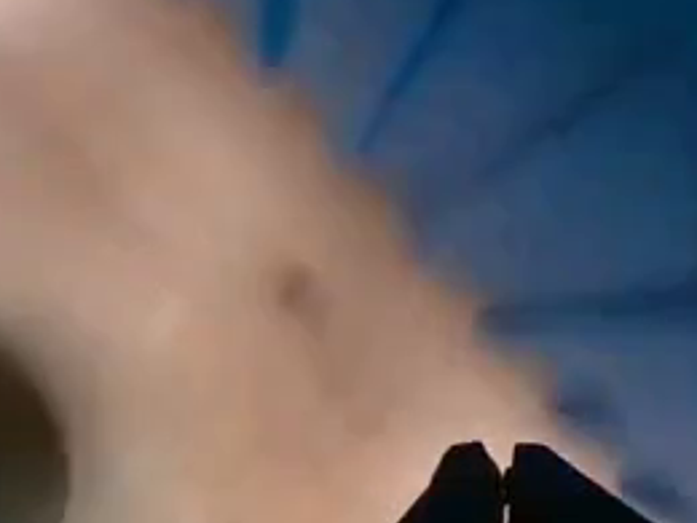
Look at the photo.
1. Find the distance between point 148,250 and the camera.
28.3 cm, roughly.
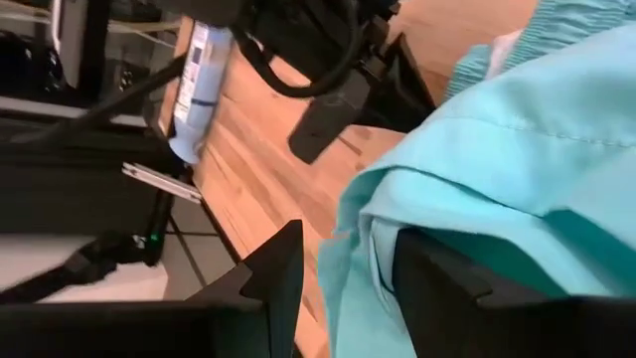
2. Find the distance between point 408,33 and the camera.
29.4 cm, roughly.
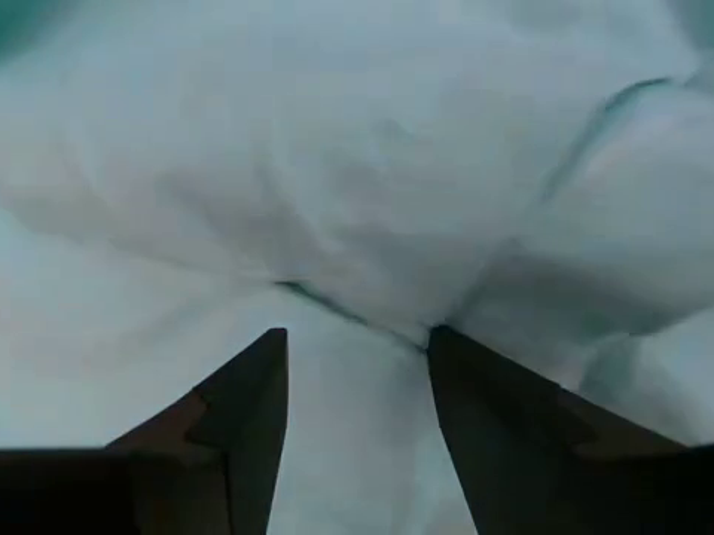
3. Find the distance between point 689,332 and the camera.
10.7 cm, roughly.
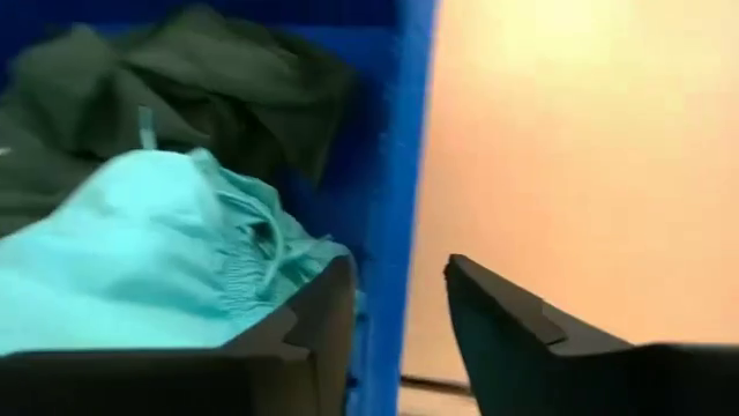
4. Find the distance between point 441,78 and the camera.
43.6 cm, roughly.
